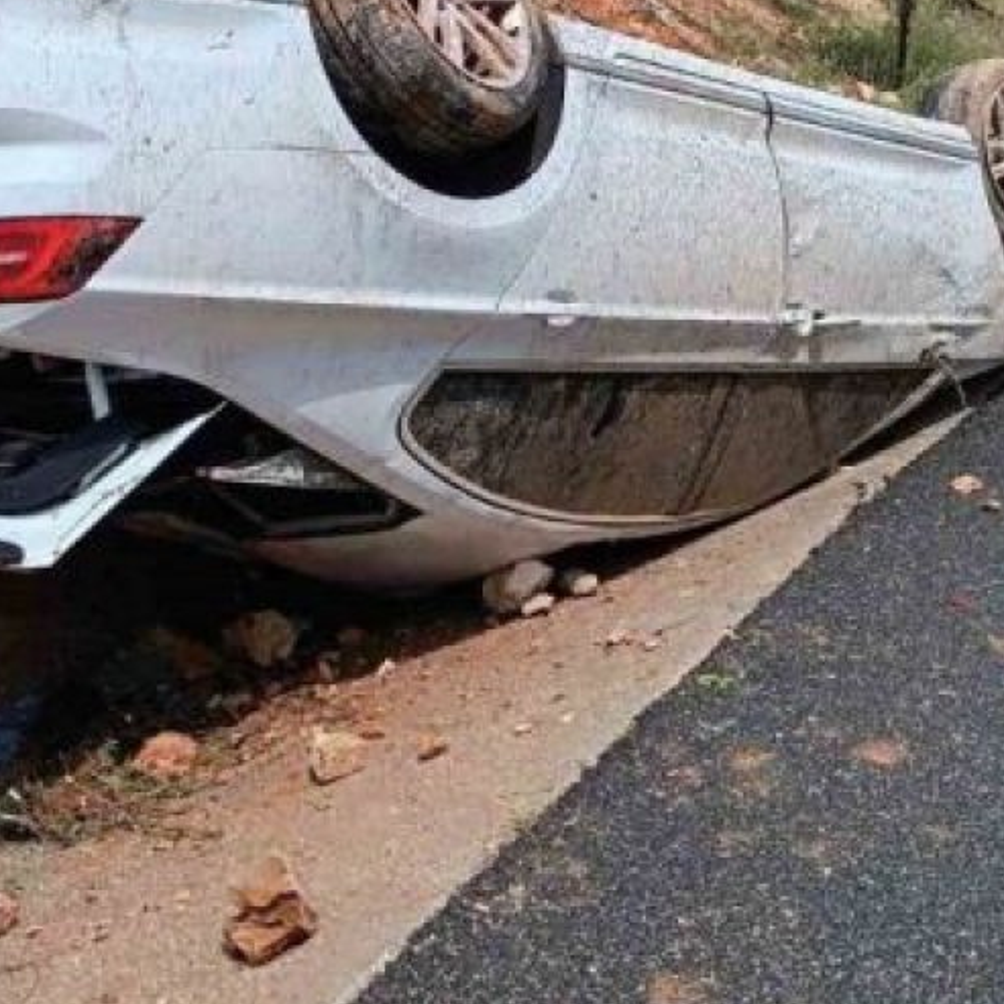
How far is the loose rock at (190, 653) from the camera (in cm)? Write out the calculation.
Opposite edges: (158, 626), (213, 678)
Actual size ≈ 19.7 cm
Size in pixels = √((213 − 158)² + (678 − 626)²) = 76 px
Focal length ≈ 1880 px
Distance = focal length × actual size ÷ size in pixels = 1880 × 19.7 ÷ 76 = 487.3 cm
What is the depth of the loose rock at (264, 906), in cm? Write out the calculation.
Opposite edges: (221, 943), (307, 894)
Actual size ≈ 17.4 cm
Size in pixels = √((307 − 221)² + (943 − 894)²) = 99 px
Distance = focal length × actual size ÷ size in pixels = 1880 × 17.4 ÷ 99 = 330.4 cm
